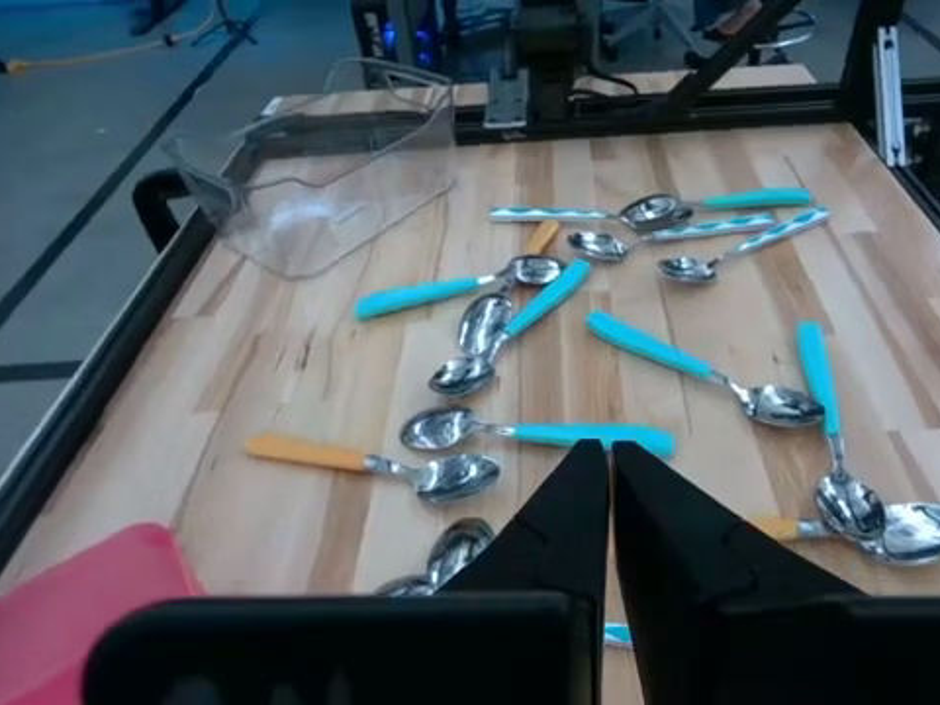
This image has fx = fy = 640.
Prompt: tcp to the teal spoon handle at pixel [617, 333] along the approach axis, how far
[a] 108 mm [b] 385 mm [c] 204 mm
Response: [b] 385 mm

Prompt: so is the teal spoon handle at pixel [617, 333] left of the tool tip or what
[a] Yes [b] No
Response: [b] No

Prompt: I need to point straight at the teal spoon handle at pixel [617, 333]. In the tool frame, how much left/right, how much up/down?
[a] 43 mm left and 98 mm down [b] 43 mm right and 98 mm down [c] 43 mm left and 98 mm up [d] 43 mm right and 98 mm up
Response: [b] 43 mm right and 98 mm down

